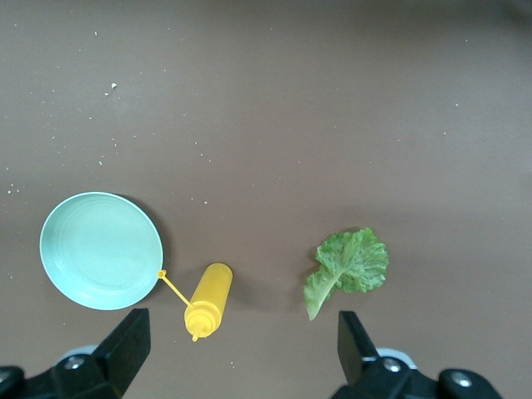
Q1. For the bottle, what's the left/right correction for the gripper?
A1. 66 mm to the left

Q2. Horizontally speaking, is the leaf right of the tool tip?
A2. Yes

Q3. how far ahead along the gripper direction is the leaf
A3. 349 mm

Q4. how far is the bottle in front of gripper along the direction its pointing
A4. 221 mm

